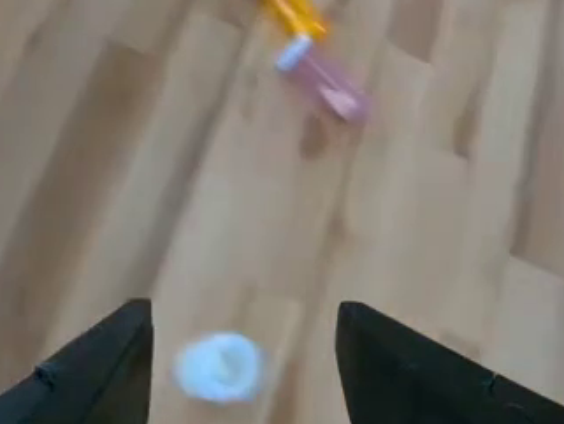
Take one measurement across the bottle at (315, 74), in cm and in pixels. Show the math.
Real size ~ 7.2 cm
Endpoints: (287, 46), (361, 121)
Size in pixels = sqrt((361 - 287)**2 + (121 - 46)**2) = 105 px
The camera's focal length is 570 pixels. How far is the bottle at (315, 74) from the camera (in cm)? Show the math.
Depth = focal length * real size / size in pixels = 570 * 7.2 / 105 = 39.1 cm
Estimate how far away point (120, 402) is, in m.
0.078
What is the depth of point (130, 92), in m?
0.359
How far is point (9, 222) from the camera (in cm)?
31.9
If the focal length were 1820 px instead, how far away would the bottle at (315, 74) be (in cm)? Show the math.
Depth = focal length * real size / size in pixels = 1820 * 7.2 / 105 = 124.8 cm
